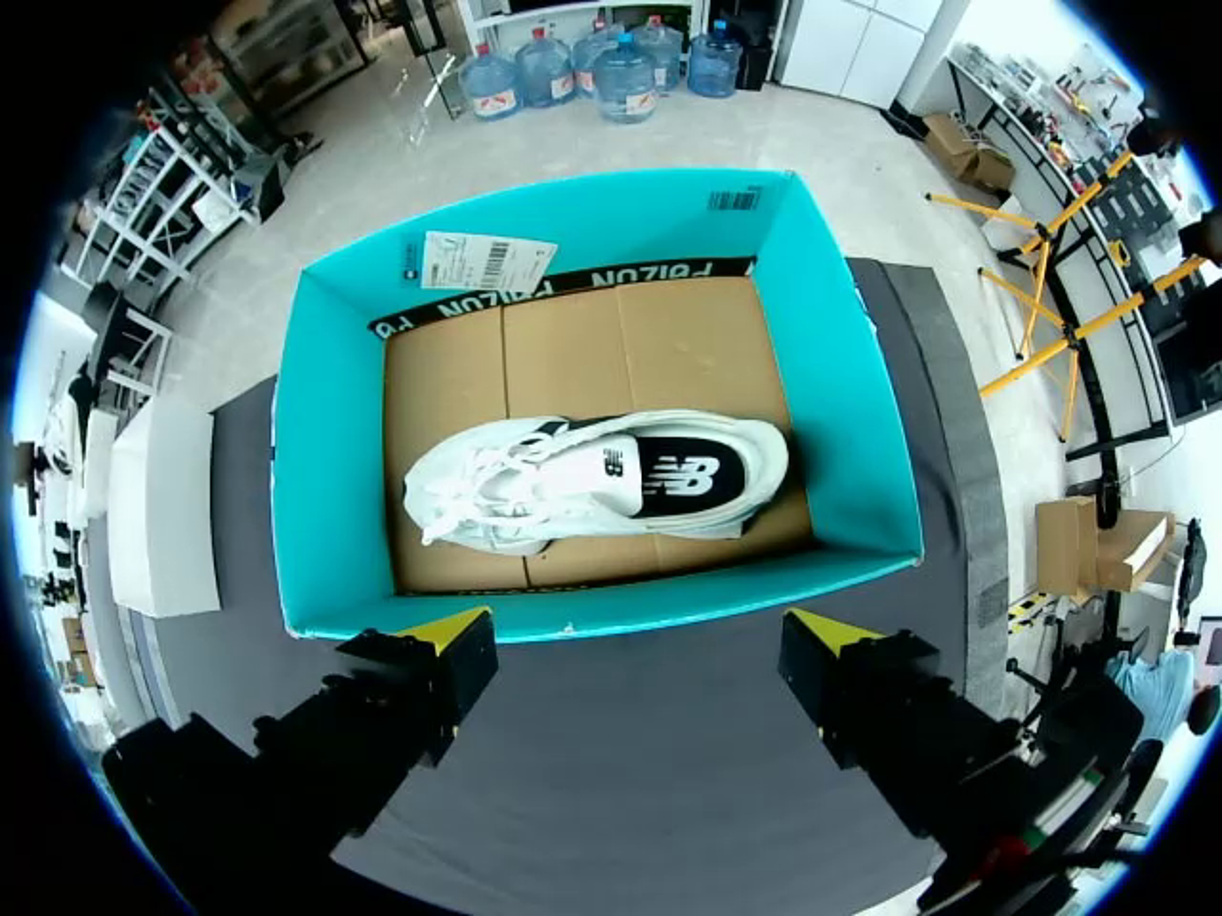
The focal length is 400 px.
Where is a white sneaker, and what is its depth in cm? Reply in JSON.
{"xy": [506, 485], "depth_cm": 25.7}
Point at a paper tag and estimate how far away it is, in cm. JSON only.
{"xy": [461, 262], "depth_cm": 27.7}
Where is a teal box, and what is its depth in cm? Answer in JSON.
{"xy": [363, 296], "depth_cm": 27.8}
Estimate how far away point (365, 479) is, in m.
0.305
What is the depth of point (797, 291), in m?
0.279
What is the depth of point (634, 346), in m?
0.358
